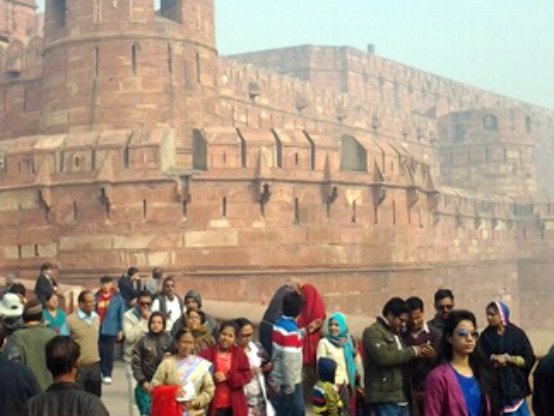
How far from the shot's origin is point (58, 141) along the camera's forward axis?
60.6 feet

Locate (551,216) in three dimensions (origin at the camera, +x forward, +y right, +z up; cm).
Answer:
(3778, 1165, -36)

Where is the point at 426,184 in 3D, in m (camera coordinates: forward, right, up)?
(21.91, 3.69, 0.59)

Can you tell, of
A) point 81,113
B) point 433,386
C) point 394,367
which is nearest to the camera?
point 433,386

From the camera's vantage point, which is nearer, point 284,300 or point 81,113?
point 284,300

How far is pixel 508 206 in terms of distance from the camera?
3715 cm

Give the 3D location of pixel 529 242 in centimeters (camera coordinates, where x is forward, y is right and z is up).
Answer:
(3745, 1061, -143)

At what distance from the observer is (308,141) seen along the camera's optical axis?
19.0m

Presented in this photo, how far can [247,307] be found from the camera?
11.1 metres

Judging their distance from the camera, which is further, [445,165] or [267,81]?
[445,165]

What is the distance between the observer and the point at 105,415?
298 centimetres

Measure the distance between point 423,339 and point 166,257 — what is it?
12.4 meters

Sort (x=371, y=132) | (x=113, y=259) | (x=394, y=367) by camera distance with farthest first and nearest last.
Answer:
(x=371, y=132), (x=113, y=259), (x=394, y=367)

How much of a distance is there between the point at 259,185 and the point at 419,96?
34029 millimetres

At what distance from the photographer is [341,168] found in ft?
65.0

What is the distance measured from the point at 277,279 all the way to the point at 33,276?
4.97 metres

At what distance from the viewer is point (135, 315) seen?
6.62m

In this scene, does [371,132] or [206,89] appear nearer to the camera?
[206,89]

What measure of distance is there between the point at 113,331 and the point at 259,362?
3.44 metres

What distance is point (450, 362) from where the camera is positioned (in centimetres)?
361

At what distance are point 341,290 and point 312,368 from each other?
38.1 feet

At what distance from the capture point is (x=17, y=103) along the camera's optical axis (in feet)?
76.8

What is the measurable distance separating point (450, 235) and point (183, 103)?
43.5 feet
